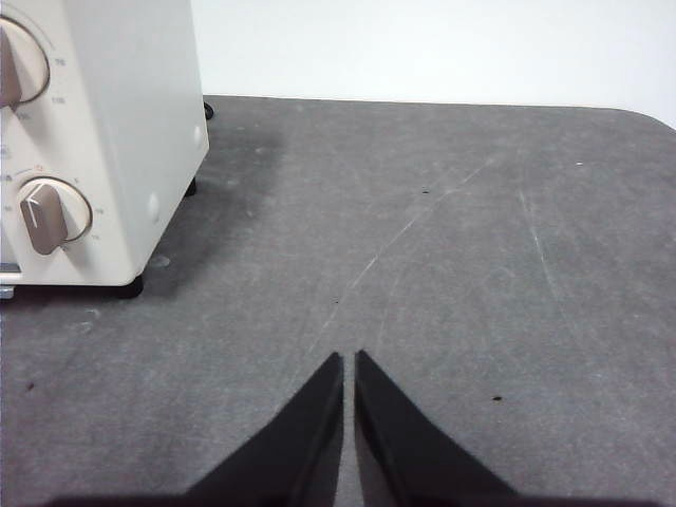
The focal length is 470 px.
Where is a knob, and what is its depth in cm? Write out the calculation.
Position in the image: (24, 73)
Endpoints: (24, 29), (24, 101)
Apparent span = 101 − 29 = 72 px
Actual span ≈ 3.2 cm
Distance from the camera = focal length × actual span / apparent span = 470 × 3.2 / 72 = 20.9 cm
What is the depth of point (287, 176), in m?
0.475
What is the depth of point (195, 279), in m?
0.332
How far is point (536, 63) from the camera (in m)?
0.659
